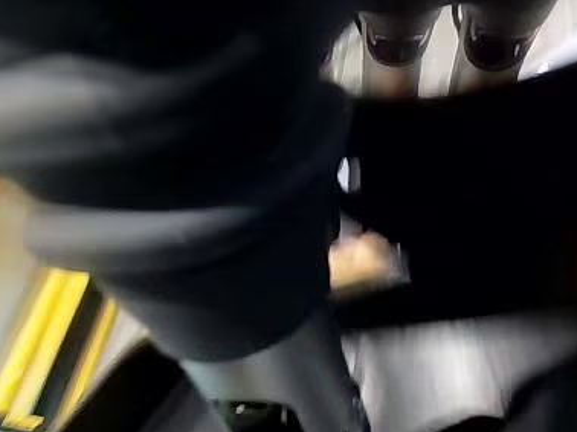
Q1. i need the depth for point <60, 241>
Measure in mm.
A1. 65 millimeters.

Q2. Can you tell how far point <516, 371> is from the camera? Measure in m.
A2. 0.117 meters.

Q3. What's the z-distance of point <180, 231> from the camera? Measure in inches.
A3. 2.6 inches.

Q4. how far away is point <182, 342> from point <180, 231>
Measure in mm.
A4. 27 millimeters.

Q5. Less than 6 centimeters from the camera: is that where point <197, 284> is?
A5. No.

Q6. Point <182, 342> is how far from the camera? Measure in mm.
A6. 83 millimeters.

